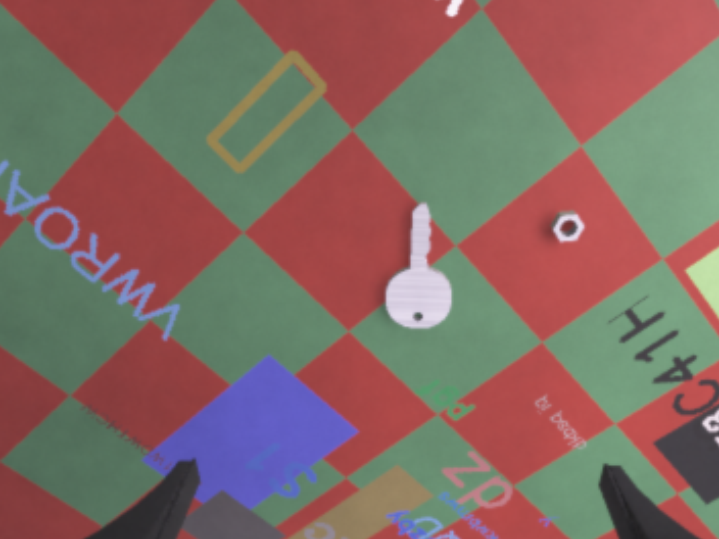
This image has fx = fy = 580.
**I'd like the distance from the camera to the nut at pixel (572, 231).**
About 206 mm

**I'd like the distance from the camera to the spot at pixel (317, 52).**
About 193 mm

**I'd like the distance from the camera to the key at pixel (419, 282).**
About 219 mm

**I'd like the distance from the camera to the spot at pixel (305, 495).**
About 271 mm

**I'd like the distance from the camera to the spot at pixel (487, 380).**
About 237 mm

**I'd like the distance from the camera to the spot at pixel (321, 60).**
About 194 mm

